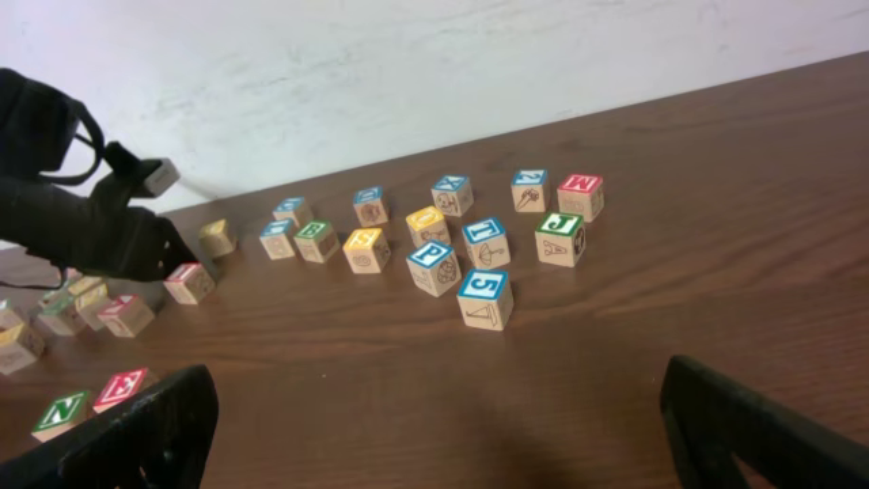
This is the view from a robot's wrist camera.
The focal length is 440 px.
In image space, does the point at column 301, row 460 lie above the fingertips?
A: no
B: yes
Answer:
A
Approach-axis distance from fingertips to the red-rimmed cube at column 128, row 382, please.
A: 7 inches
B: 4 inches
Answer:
A
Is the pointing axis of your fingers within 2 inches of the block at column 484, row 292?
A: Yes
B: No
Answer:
B
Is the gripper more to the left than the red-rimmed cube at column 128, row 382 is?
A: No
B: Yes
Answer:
A
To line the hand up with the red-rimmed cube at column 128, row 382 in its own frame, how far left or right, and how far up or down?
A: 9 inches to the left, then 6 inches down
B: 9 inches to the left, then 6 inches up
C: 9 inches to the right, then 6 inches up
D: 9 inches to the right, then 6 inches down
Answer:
A
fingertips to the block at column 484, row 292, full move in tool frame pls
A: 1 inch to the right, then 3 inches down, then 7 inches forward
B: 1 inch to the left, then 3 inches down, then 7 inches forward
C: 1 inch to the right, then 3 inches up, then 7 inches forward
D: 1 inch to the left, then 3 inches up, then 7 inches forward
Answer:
A
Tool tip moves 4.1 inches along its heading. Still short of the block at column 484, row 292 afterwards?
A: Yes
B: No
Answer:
A
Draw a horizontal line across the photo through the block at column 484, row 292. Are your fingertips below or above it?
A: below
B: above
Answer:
A
